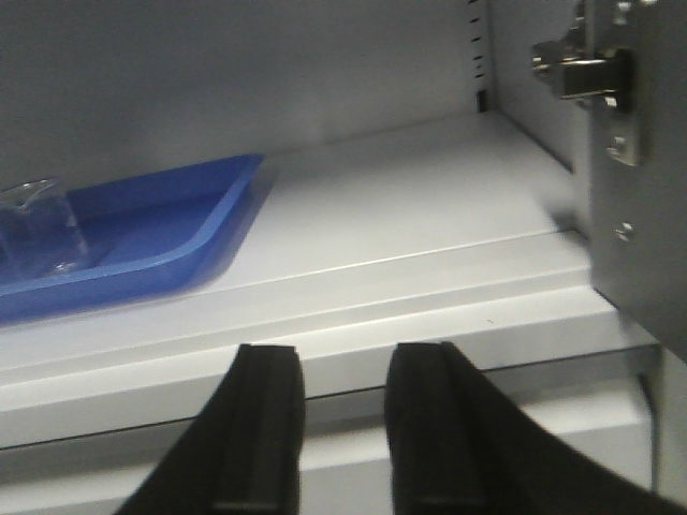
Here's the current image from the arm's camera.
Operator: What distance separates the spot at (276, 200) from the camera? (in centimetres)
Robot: Roughly 48.4 cm from the viewpoint.
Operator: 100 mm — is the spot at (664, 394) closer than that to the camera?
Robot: Nope.
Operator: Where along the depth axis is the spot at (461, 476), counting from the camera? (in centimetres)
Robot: Around 7.3 cm.
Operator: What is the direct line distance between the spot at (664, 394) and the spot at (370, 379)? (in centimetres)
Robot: Looks like 13.9 cm.
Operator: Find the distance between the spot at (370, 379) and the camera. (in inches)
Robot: It's roughly 10.3 in from the lens.
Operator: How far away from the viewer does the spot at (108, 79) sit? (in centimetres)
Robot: The camera is 64.0 cm from the spot at (108, 79).
